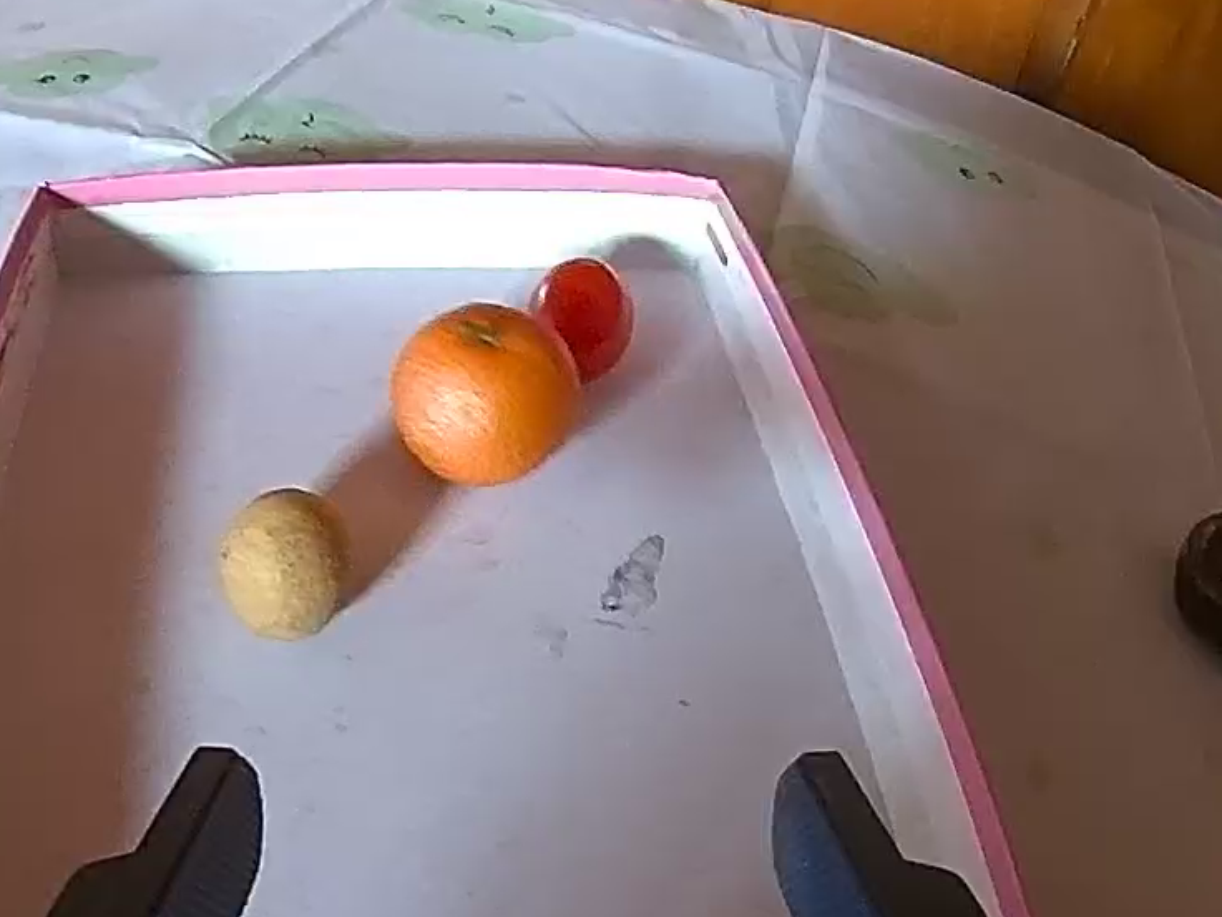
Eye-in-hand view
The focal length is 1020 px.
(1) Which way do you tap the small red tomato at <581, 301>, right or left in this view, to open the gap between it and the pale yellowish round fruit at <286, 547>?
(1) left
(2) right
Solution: (2) right
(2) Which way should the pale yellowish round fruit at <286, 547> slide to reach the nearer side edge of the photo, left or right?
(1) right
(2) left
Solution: (2) left
